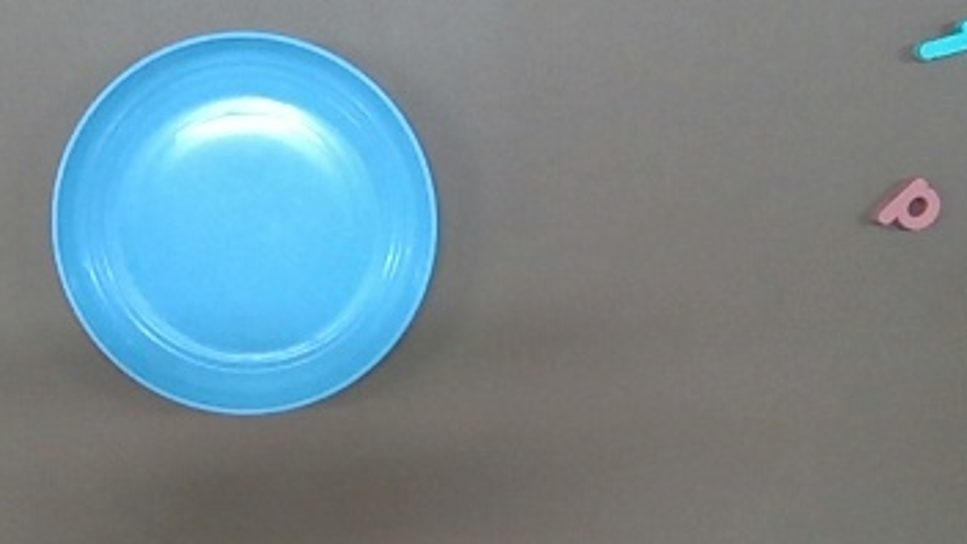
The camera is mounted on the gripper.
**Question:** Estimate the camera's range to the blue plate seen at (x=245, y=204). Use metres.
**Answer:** 0.563 m

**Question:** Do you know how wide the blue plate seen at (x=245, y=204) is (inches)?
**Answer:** 7.7 in

